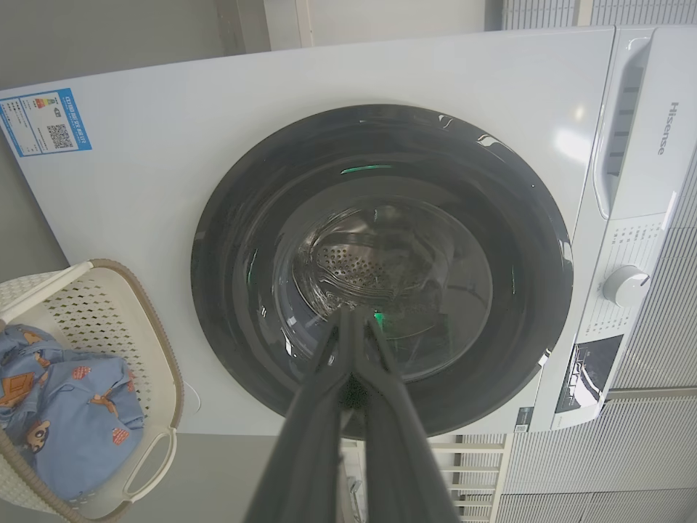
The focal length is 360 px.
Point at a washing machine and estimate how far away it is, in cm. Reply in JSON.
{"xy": [430, 180], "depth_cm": 38.8}
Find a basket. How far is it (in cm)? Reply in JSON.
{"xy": [86, 303], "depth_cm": 47.3}
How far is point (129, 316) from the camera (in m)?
0.490
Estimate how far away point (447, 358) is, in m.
0.506
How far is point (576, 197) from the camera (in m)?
0.396
